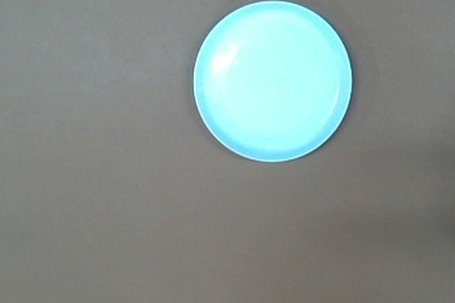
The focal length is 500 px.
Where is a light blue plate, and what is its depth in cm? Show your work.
Location: (273, 71)
Edge pixels: (272, 1), (272, 161)
Size in the image = 161 - 1 = 160 px
True size ~ 18.3 cm
Depth = focal length * true size / size in the image = 500 * 18.3 / 160 = 57.2 cm
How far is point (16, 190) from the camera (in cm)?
64.0
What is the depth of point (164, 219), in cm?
63.8
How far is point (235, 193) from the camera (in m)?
0.628
